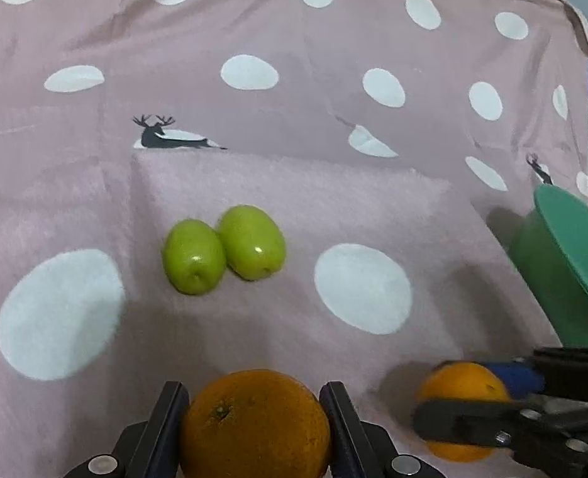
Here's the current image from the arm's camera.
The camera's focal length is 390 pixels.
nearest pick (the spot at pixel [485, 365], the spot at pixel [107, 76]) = the spot at pixel [485, 365]
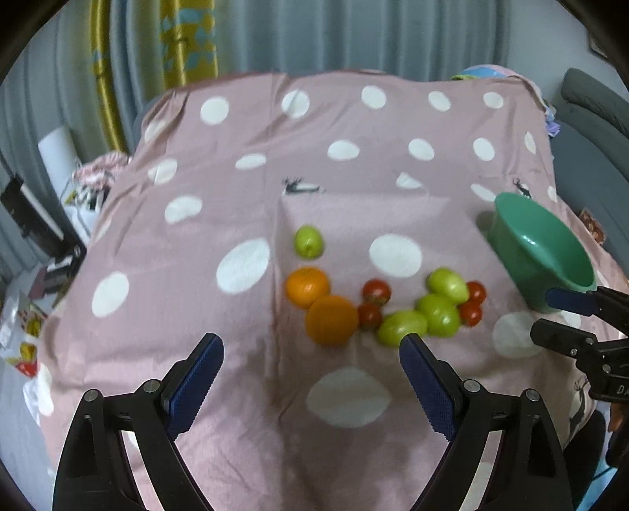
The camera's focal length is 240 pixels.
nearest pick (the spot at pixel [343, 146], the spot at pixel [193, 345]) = the spot at pixel [193, 345]
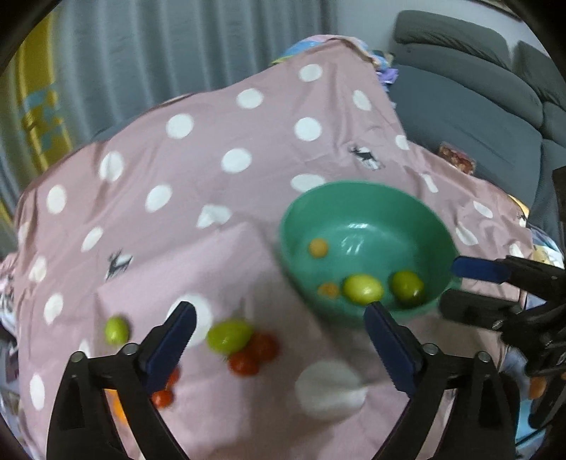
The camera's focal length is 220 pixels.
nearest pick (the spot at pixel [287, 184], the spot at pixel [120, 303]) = the spot at pixel [120, 303]
